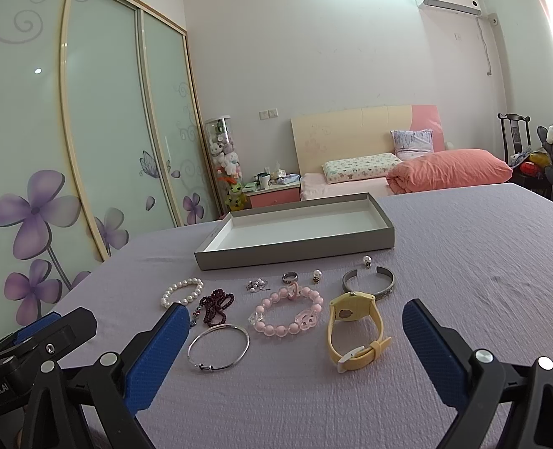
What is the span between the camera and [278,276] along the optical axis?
0.366m

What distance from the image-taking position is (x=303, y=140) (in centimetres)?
228.9

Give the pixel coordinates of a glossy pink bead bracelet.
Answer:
(287,311)

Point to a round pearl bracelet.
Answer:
[182,290]

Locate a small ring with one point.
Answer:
(290, 278)

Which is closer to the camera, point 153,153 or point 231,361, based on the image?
point 231,361

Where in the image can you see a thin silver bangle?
[218, 346]

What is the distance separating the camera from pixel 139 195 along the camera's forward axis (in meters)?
1.435

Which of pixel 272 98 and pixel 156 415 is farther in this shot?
pixel 272 98

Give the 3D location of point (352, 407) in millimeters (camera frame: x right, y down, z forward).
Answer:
(57, 143, 157)

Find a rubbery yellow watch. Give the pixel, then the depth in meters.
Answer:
(353, 332), 0.235 meters

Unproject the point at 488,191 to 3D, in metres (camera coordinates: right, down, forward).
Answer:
(0.542, -0.090, 0.491)

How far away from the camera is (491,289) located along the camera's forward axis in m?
0.216

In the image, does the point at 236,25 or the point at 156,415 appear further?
the point at 236,25

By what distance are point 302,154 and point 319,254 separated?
2073 mm

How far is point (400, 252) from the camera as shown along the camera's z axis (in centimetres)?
34.9

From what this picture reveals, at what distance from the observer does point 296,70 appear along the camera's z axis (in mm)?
2122

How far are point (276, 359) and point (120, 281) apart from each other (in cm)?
40.3

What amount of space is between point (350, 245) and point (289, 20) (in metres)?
2.559

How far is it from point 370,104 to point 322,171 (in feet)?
2.705

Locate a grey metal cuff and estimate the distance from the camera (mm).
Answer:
(370,286), 296 mm

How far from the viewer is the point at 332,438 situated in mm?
135

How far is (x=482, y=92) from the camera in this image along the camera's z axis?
6.163ft
